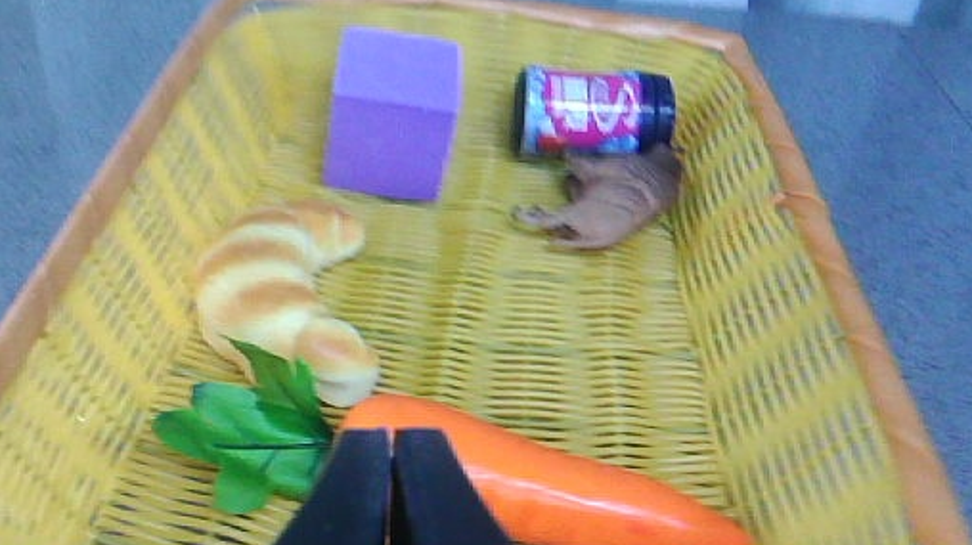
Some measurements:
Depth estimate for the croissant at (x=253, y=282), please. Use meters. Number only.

0.365

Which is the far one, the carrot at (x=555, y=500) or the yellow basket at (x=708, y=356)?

yellow basket

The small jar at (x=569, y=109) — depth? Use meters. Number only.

0.483

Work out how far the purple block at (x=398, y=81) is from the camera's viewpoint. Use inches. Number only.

17.6

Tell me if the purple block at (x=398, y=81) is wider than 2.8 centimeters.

yes

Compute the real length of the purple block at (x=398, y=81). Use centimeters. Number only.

8.2

